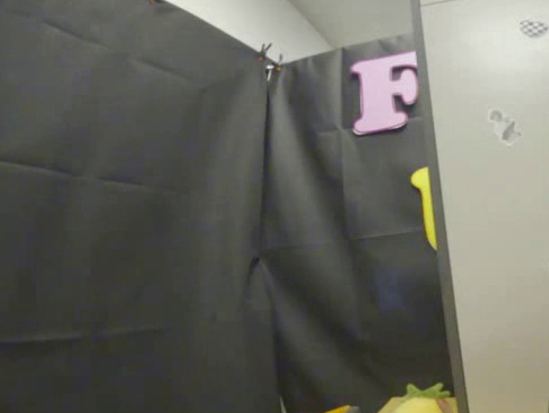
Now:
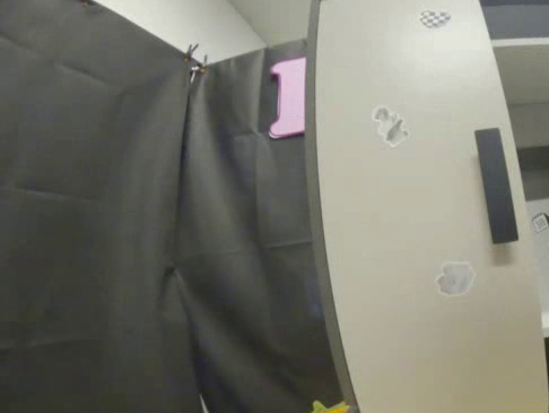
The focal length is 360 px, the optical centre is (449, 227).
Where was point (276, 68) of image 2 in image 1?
[355, 67]
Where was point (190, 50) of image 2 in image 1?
[264, 49]
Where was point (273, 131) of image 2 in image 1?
[358, 128]
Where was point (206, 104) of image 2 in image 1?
[286, 101]
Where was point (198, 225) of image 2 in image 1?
[284, 217]
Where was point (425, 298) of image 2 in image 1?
[537, 282]
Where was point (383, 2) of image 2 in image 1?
[482, 10]
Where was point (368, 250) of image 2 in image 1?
[487, 239]
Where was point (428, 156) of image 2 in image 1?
[541, 155]
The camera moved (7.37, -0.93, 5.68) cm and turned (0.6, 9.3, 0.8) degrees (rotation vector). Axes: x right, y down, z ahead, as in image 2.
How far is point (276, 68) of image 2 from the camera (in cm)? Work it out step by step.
In image 1: (355, 67)
Lens distortion: too large to triangulate
Estimated depth ≈ 104.7 cm
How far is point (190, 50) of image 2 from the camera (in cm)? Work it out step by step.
In image 1: (264, 49)
Lens distortion: too large to triangulate
Estimated depth ≈ 99.2 cm
